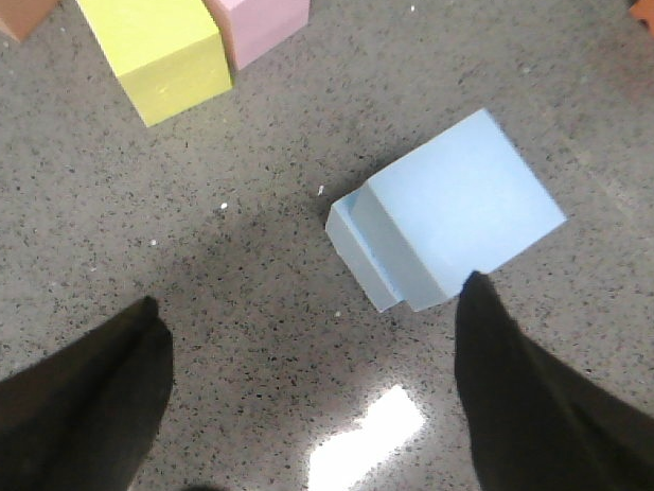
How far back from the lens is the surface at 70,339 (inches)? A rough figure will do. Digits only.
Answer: 12
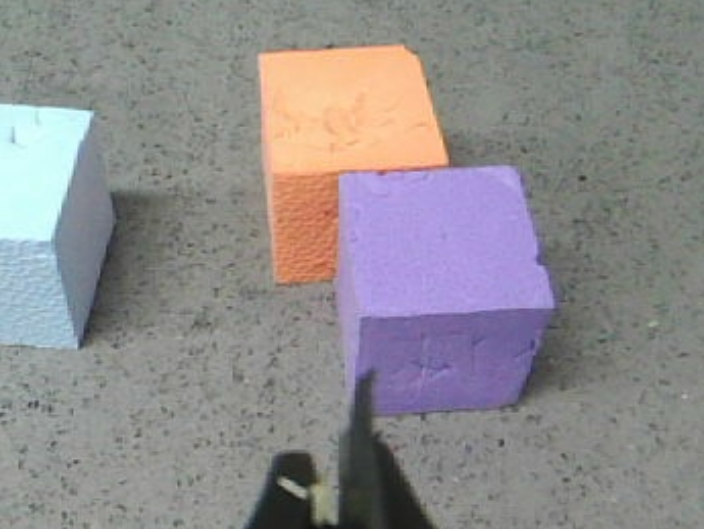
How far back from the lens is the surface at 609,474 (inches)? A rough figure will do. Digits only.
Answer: 13
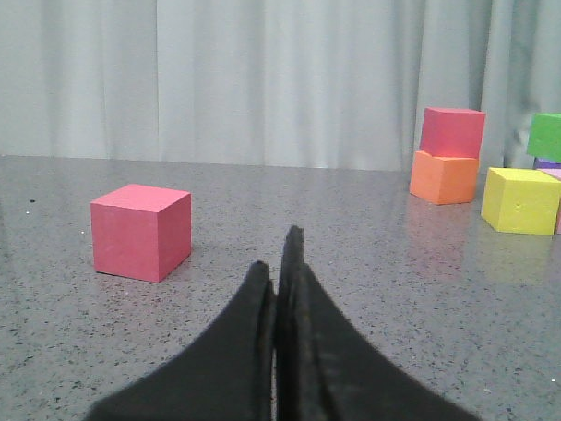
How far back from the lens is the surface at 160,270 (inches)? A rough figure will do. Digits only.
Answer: 15
